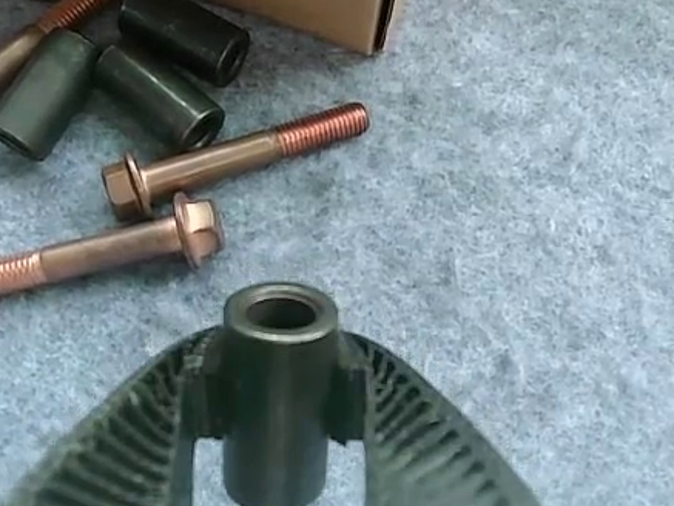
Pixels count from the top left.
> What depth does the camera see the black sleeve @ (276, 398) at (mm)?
113 mm.
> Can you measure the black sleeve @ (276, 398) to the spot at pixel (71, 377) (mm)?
89 mm.
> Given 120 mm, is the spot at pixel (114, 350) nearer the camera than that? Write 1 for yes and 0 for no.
0
